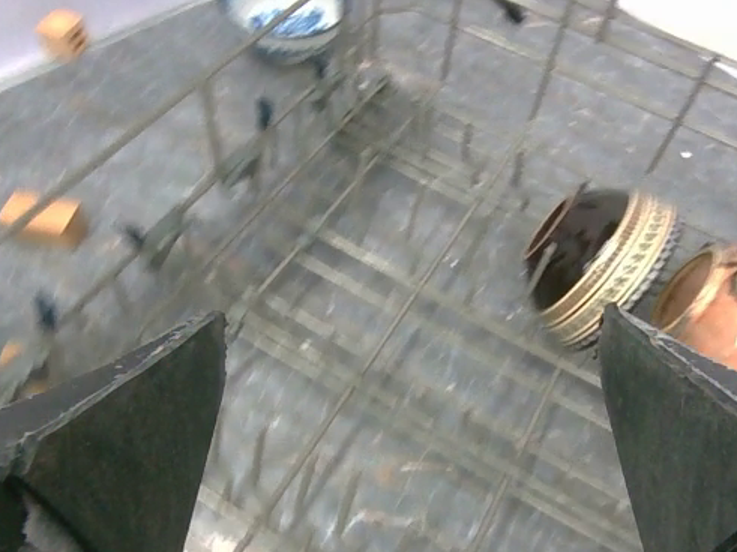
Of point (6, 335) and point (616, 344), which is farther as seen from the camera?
point (6, 335)

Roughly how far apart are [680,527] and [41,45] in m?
0.712

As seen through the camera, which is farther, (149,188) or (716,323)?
(149,188)

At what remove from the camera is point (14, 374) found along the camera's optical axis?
1.178 ft

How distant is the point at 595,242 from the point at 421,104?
0.929 ft

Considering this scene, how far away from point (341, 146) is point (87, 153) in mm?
210

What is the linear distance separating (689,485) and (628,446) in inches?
1.12

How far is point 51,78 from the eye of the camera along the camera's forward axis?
1.967ft

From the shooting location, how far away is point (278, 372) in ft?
1.491

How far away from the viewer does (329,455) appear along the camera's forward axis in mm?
425

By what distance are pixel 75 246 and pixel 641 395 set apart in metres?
0.469

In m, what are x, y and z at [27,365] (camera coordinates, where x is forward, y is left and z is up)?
(0.357, 0.178, -0.047)

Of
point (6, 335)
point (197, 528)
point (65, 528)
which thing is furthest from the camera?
point (6, 335)

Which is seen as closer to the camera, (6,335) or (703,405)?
(703,405)

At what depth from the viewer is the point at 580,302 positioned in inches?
14.58

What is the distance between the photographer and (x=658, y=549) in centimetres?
11.2

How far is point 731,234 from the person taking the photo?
0.539 meters

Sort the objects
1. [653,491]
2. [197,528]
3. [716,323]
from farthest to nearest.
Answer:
[197,528] → [716,323] → [653,491]

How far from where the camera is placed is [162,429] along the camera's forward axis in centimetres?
11.5

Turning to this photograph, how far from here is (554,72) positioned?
0.643 meters

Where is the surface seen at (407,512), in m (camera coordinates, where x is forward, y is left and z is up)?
(0.407, -0.025, -0.146)

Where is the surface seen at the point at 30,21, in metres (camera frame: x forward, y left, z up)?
(0.650, 0.329, 0.250)

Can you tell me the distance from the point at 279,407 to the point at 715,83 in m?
0.556
